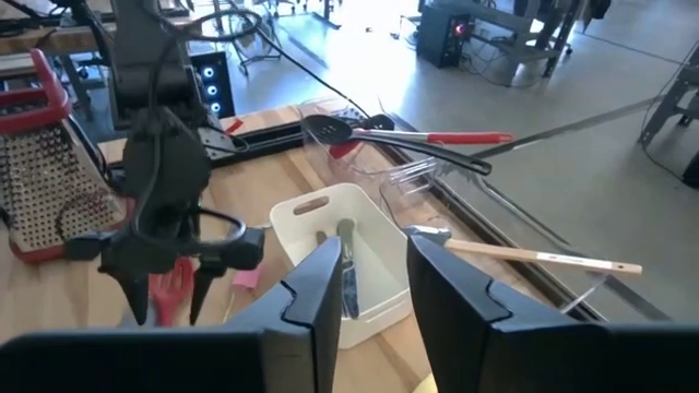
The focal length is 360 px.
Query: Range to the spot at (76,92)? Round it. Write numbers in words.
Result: two hundred thirty-two centimetres
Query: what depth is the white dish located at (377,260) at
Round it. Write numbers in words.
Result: fifty-one centimetres
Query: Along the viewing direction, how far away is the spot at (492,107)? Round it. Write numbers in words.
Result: two hundred seventy-nine centimetres
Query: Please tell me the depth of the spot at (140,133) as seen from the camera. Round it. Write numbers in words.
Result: twenty-seven centimetres
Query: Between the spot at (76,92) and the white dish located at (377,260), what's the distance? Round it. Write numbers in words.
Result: two hundred sixty-nine centimetres
